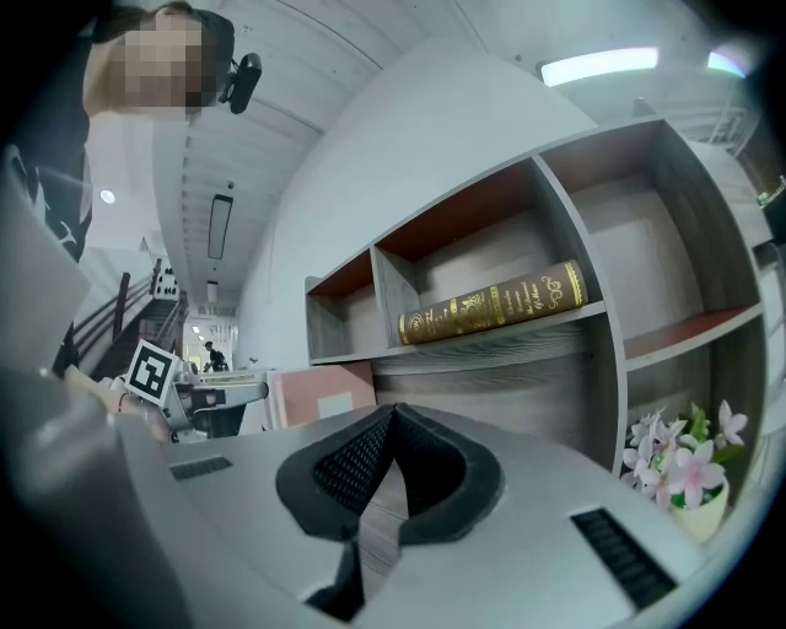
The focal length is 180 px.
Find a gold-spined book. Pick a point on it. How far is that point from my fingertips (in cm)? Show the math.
Where the fingertips would meet: pixel (383, 400), depth ≈ 10.7 cm
Gold-spined book: pixel (493, 305), depth ≈ 17.9 cm
Forward = object depth − fingertip depth = 17.9 − 10.7 = 7.2 cm
Right of the fingertips ≈ 10.9 cm
Down from the fingertips ≈ -6.2 cm
Straight-line distance = √(forward² + right² + down²) = √(7.2² + 10.9² + (-6.2)²) = 14.5 cm
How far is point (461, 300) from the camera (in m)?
0.204
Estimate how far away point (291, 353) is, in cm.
96.9
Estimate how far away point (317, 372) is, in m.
0.398
